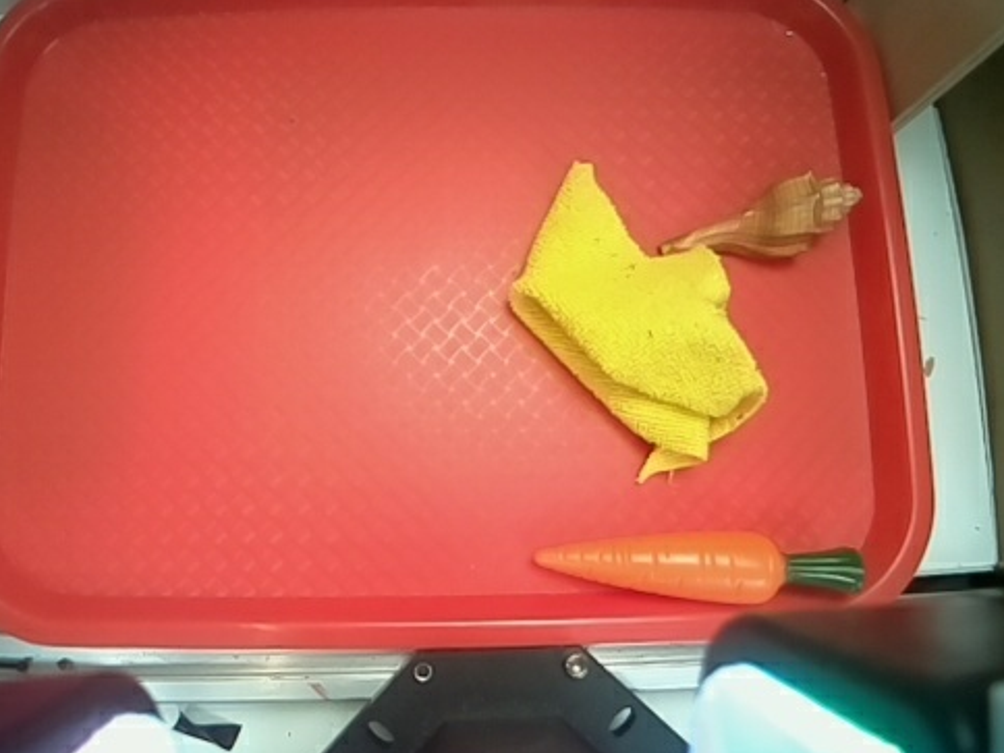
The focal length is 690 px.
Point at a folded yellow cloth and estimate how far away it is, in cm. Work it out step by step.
Position in the image: (644, 326)
Edge pixels: (553, 201), (726, 432)
Size in the image = sqrt((726 - 553)^2 + (432 - 201)^2) = 289 px
True size: about 12.4 cm
Distance from the camera = focal length * true size / size in the image = 690 * 12.4 / 289 = 29.6 cm
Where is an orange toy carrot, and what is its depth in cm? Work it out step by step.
Position in the image: (689, 565)
Edge pixels: (546, 569), (866, 569)
Size in the image = 866 - 546 = 320 px
True size: about 13.1 cm
Distance from the camera = focal length * true size / size in the image = 690 * 13.1 / 320 = 28.2 cm
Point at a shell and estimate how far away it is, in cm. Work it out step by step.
Position in the image: (785, 218)
Edge pixels: (752, 205), (781, 258)
Size in the image = sqrt((781 - 752)^2 + (258 - 205)^2) = 60 px
True size: about 2.7 cm
Distance from the camera = focal length * true size / size in the image = 690 * 2.7 / 60 = 31.1 cm
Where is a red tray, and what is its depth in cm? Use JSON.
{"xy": [233, 347], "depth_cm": 29.7}
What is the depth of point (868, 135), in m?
0.30
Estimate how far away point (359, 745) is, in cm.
25.5
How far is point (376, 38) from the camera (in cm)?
31.0
